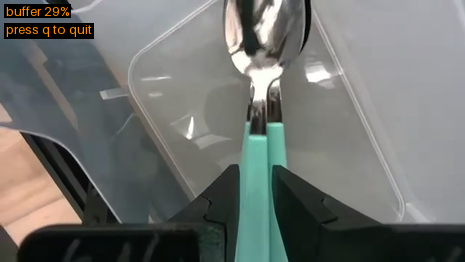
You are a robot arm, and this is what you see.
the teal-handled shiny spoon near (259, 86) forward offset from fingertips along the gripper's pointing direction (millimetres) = 13
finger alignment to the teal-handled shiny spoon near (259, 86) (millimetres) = 1 to the right / 38 up
